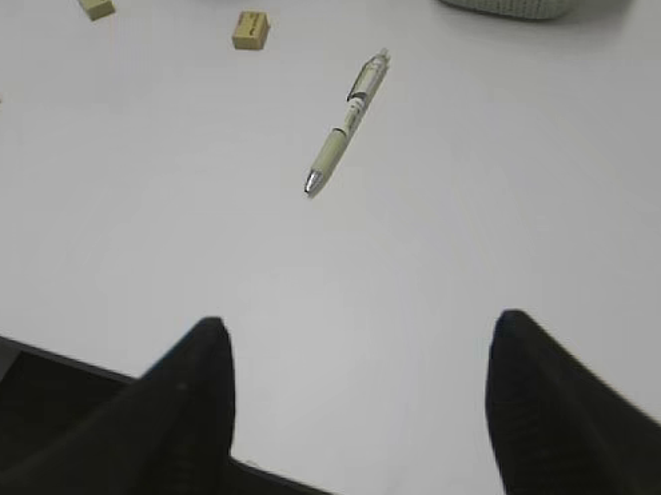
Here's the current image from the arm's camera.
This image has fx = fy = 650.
Check the photo: how much farther is pixel (355, 75) than pixel (601, 486) (mm)? Format: JSON
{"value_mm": 410}
How far is it from pixel (231, 300) over to the pen seen at (346, 126) (mm)? Format: JSON
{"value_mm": 147}
Let me know the depth of the pen seen at (346, 126). I need it in mm. Format: JSON
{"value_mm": 447}
Pixel (208, 400) or pixel (259, 372): which one is nearer the camera? Format: JSON
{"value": "pixel (208, 400)"}
Say the depth of pixel (231, 300). I need it in mm. Format: JSON
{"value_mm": 384}
Give the depth of pixel (410, 203) relative to the camera. I need it in mm. Format: JSON
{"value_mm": 409}
Please tell me the depth of pixel (64, 328) as seen from the camera. I need it in mm. Format: JSON
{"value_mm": 388}
